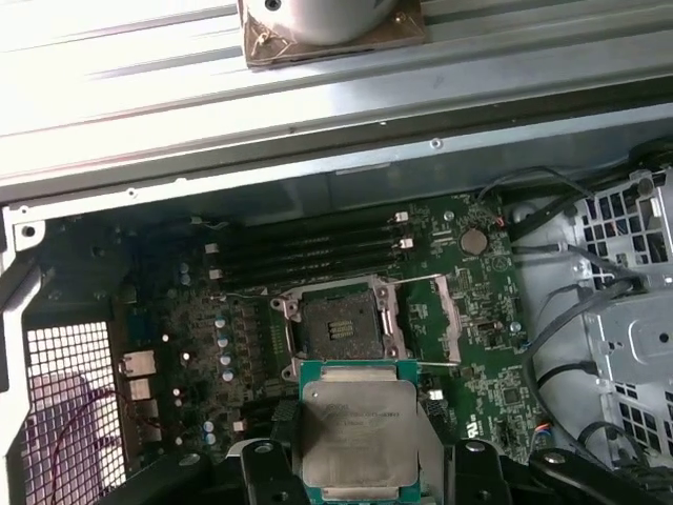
Prompt: With depth measured from the camera, does `depth(the cpu) > depth(the coin battery at 474,241)` hold?
Response: No

Prompt: To increase the gap between the coin battery at 474,241 and the cpu by moving only the coin battery at 474,241, do I sweep it left or right in the image?
Response: Right

Prompt: If the cpu and the coin battery at 474,241 were lined up directly in front of the lens without changing how far each is from it, which would stay fully visible, the coin battery at 474,241 or the cpu?
Response: The cpu

Prompt: Cutting away the image from the top down, is the cpu gone before the coin battery at 474,241?
Response: No

Prompt: Which side edge of the image is the cpu not nearer to than the coin battery at 474,241, right or left?
Response: Right

Prompt: In top-left-origin pixel coordinates, would checking whether the y of the cpu exceeds the y of the coin battery at 474,241 return true?
Response: Yes

